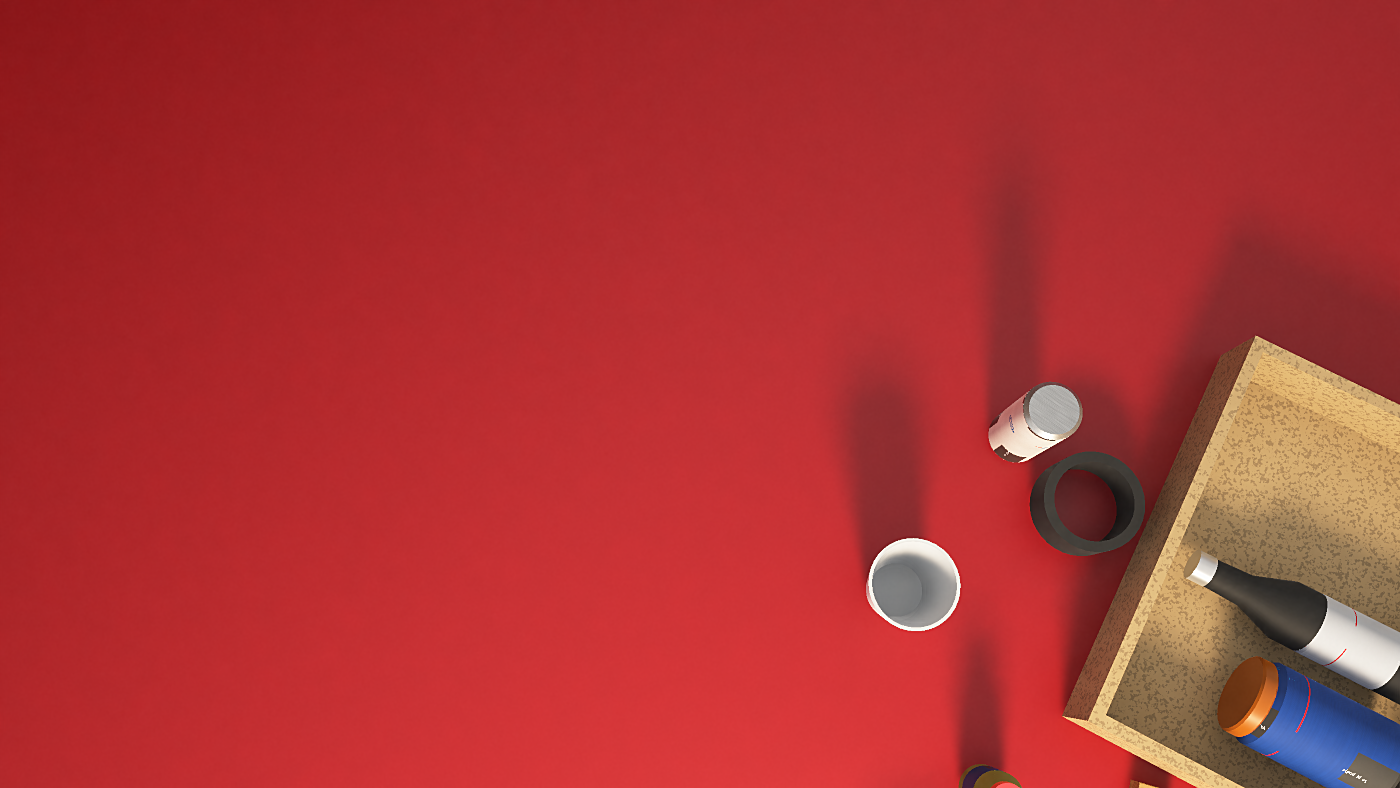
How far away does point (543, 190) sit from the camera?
3.950 ft

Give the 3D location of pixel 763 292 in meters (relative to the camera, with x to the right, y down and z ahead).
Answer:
(0.065, -0.105, 1.180)

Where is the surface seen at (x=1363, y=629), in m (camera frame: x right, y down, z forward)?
(0.606, 0.215, 1.046)

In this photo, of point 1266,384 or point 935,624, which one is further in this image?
point 1266,384

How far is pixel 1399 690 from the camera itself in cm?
104.4

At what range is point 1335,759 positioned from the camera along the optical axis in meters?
1.004

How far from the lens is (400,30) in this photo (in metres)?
1.244

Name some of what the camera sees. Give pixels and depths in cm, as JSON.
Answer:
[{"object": "cup", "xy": [913, 584], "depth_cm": 111.1}, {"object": "can", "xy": [1035, 422], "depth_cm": 101.4}]

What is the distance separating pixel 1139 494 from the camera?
42.77 inches

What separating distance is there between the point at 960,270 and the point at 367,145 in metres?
0.637

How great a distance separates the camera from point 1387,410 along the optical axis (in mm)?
1077

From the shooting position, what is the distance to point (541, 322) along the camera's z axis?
3.847 ft

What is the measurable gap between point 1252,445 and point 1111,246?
0.800ft

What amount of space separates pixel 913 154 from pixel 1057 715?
58.4 centimetres

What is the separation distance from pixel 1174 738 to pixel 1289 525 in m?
0.240

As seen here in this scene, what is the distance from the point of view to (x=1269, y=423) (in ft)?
3.764

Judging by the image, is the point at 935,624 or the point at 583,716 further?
the point at 583,716

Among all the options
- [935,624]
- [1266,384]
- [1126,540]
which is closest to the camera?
[935,624]
